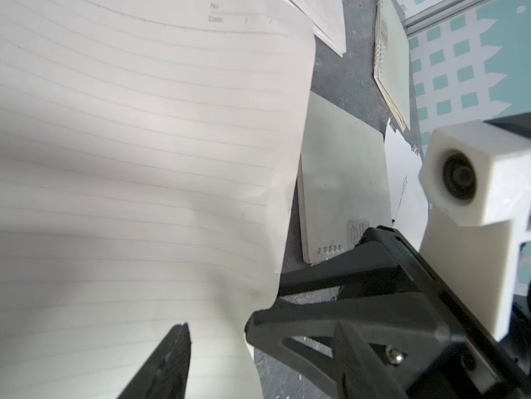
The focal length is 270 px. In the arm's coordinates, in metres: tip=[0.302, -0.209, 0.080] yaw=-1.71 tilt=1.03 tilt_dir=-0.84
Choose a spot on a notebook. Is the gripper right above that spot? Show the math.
Notebook: at (85, 90)
Going straight down, the gripper lands at: (164, 317)
Offset right in the image ≈ -0.049 m
Offset up in the image ≈ 0.095 m
Image right, in the arm's axes = (cos(yaw), sin(yaw)) = (cos(-1.71), sin(-1.71)) = (-0.139, -0.990)
Image up, in the arm's axes = (-sin(yaw), cos(yaw)) = (0.990, -0.139)
Move = offset right × image right + offset up × image up = -0.049 × (-0.139, -0.990) + 0.095 × (0.990, -0.139) = (0.101, 0.035) m
Goal = tip + move = (0.302, -0.209) + (0.101, 0.035) = (0.403, -0.174) m
Distance to move = √(0.101² + 0.035²) = 0.107 m
Lined up (within 0.02 m)? 0.107 ≥ 0.02, so no
